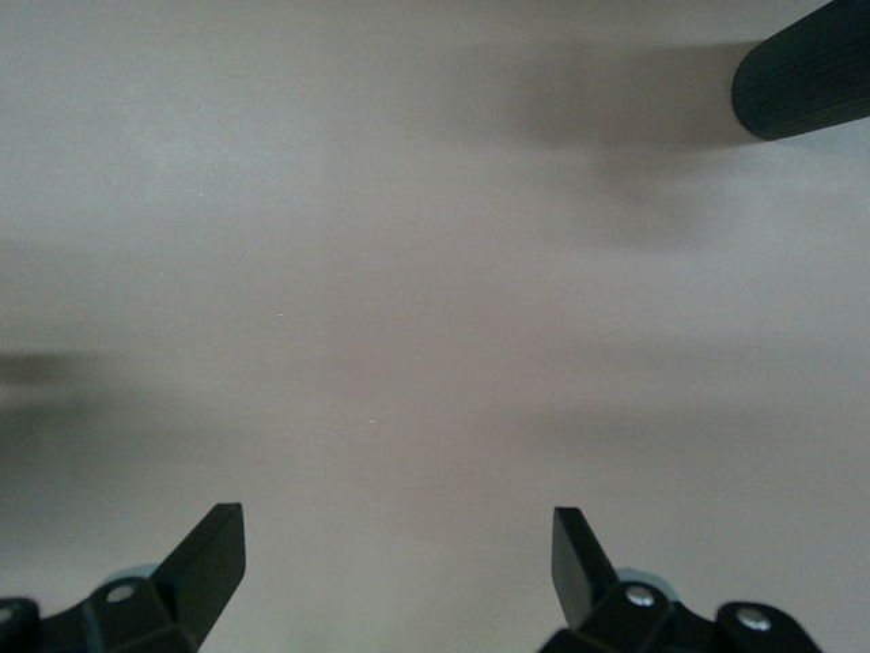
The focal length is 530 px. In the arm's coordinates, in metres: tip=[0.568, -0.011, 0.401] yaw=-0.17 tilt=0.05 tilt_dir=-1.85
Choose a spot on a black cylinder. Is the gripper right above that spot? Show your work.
Black cylinder: at (802, 82)
Where the gripper would land: (426, 324)
Error right in the picture ≈ 0.293 m
Error up in the picture ≈ 0.203 m
Picture right, in the arm's axes = (cos(yaw), sin(yaw)) = (cos(-0.17), sin(-0.17)) = (0.986, -0.169)
Picture up, in the arm's axes = (-sin(yaw), cos(yaw)) = (0.169, 0.986)
Move = error right · picture right + error up · picture up = 0.293 · (0.986, -0.169) + 0.203 · (0.169, 0.986) = (0.323, 0.151) m
Goal = tip + move = (0.568, -0.011) + (0.323, 0.151) = (0.891, 0.140) m
Length of the move = √(0.323² + 0.151²) = 0.357 m
Lined up (within 0.02 m)? 0.357 ≥ 0.02, so no
